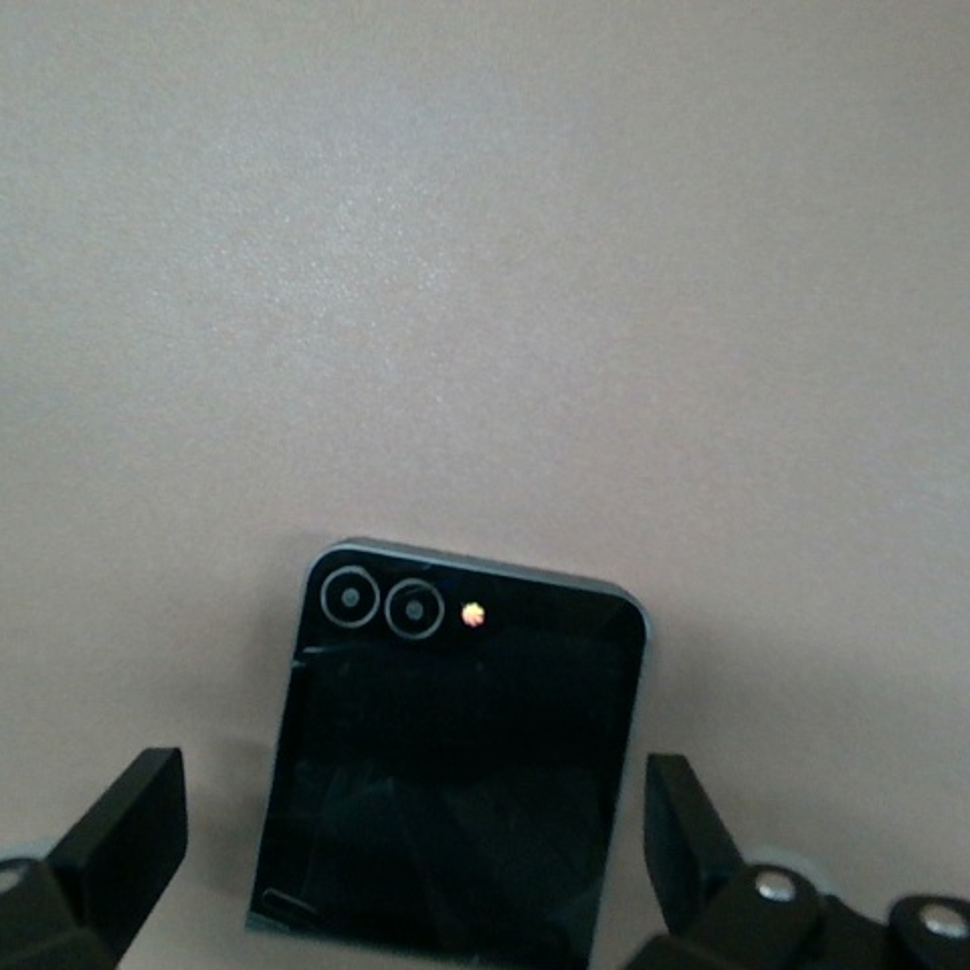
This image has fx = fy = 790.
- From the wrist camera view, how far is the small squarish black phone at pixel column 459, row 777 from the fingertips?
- About 1.0 cm.
